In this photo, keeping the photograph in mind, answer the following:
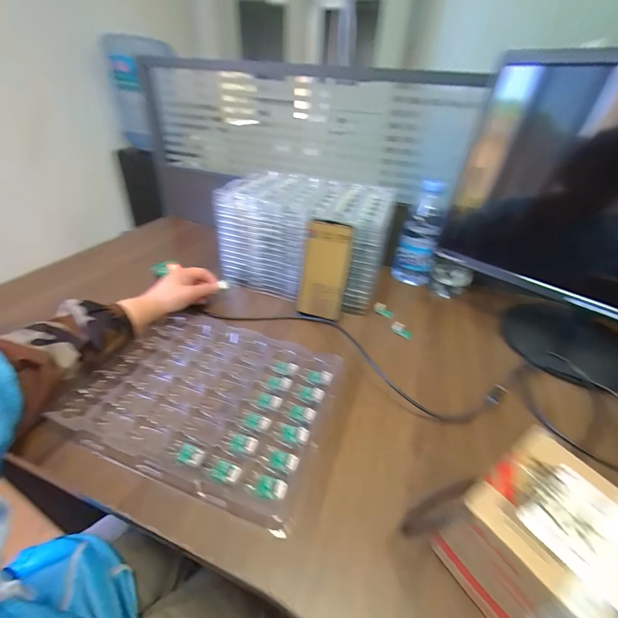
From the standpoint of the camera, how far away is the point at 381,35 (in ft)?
5.032

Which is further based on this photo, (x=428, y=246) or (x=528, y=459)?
(x=428, y=246)

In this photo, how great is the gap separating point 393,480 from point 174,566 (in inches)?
14.46

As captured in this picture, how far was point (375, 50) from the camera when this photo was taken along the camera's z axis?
1.818 meters

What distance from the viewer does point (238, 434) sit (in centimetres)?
32.4

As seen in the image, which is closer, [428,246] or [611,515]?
[611,515]

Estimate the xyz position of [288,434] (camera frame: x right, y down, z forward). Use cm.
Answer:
(-2.2, 13.6, 32.7)

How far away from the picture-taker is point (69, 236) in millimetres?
1451

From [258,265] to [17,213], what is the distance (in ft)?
5.006

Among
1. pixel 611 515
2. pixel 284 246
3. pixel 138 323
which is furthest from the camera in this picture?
pixel 284 246

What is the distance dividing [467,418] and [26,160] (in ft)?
6.051

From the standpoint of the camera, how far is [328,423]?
34.5 centimetres

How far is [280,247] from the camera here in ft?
1.654

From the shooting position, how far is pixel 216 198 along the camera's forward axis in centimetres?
49.6

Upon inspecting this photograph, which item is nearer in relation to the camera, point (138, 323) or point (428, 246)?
point (138, 323)

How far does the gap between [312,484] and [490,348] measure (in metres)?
0.330

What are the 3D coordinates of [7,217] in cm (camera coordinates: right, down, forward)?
(-140.8, -42.7, 140.7)

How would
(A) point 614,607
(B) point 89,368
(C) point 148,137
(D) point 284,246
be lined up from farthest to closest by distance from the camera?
(C) point 148,137
(D) point 284,246
(B) point 89,368
(A) point 614,607

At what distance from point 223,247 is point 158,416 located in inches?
12.05

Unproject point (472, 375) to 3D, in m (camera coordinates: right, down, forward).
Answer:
(0.237, 0.096, 0.435)

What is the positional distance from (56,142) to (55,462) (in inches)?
59.01

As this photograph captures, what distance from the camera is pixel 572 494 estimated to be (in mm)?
212

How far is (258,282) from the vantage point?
0.562 metres
